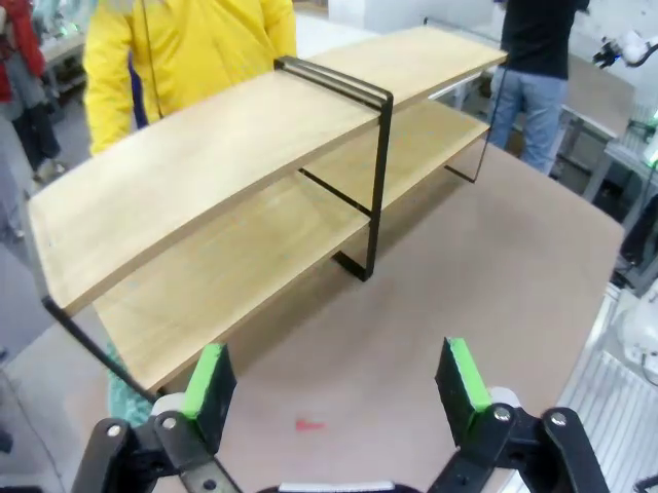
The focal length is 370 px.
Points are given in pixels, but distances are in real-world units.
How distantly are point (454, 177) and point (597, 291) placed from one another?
1.685 feet

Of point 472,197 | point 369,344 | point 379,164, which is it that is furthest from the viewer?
point 472,197

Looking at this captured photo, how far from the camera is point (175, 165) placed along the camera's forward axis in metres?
0.396

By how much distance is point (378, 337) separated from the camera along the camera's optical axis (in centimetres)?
65.1

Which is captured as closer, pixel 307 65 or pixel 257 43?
pixel 307 65

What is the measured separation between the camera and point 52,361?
1321mm

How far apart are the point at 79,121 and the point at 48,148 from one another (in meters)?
0.806

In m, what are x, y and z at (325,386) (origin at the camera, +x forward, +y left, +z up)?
(0.582, -0.008, -0.215)

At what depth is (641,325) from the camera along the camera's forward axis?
57.4 centimetres

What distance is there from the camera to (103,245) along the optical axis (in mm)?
305

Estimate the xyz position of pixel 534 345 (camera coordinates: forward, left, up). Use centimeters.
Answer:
(63.4, -41.8, -17.8)

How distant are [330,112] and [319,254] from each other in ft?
0.690

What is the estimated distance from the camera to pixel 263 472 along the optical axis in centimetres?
47.5

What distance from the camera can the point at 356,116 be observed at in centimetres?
47.5

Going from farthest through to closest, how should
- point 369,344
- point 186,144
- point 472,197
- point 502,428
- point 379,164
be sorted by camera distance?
point 472,197, point 369,344, point 379,164, point 186,144, point 502,428

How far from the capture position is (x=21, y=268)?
171.8cm

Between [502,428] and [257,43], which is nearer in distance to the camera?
[502,428]

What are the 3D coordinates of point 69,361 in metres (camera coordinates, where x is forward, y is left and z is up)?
(1.310, 1.083, -0.460)

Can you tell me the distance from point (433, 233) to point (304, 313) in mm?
374

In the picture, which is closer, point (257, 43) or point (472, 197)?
point (257, 43)

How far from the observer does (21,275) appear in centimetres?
168.0

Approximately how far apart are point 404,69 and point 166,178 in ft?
1.485

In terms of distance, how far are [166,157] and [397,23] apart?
7.255ft
